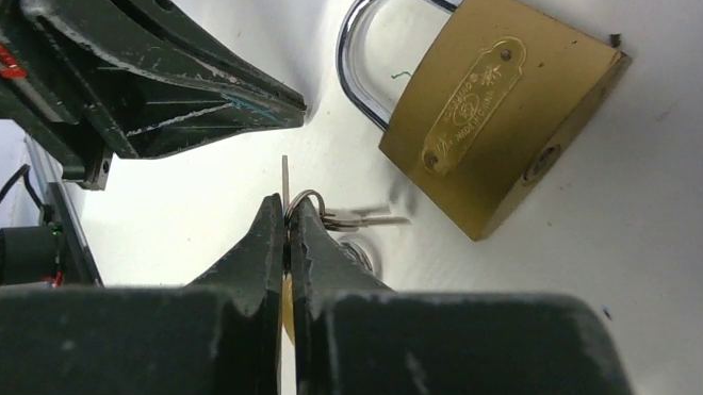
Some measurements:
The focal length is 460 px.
fingertips to the brass padlock @ x=513, y=79:
7.7 cm.
